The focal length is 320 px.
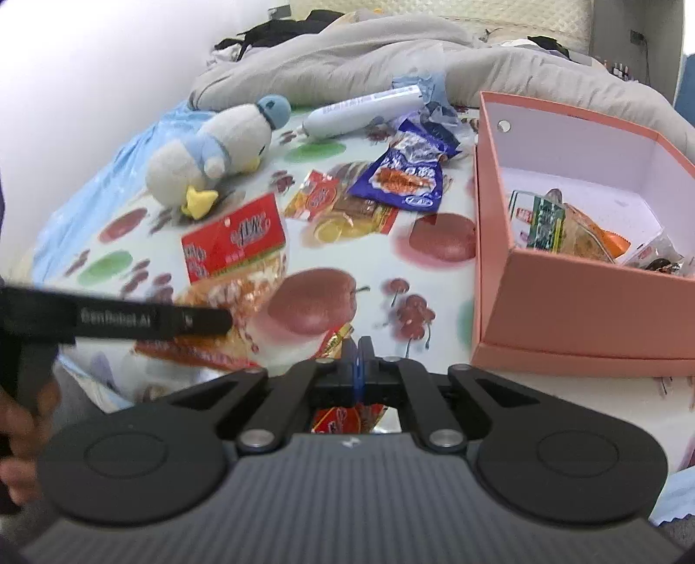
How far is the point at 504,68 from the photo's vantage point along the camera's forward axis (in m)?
0.562

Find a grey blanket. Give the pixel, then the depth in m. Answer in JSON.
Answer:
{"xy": [348, 57], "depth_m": 0.665}

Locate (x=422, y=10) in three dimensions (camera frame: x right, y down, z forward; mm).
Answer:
(392, -1444, 1342)

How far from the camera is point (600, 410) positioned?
0.589ft

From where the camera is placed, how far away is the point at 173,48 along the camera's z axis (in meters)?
1.272

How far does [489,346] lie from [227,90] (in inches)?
34.02

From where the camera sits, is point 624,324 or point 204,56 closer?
point 624,324

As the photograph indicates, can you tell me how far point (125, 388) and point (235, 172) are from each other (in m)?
0.359

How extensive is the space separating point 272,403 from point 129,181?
73.5cm

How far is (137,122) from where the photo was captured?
4.024 feet

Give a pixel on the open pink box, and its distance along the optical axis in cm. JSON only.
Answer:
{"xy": [578, 304], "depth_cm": 15.4}

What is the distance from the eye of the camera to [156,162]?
373 mm

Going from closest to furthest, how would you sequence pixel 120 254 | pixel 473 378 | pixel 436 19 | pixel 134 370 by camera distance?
1. pixel 473 378
2. pixel 134 370
3. pixel 120 254
4. pixel 436 19

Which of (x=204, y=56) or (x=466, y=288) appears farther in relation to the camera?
(x=204, y=56)

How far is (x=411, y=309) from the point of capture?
0.277 metres

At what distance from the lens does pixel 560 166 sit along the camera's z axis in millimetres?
397

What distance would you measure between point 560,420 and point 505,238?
123 millimetres

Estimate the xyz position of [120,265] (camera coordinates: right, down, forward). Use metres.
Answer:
(-0.319, -0.004, 0.363)

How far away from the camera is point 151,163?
0.375 metres
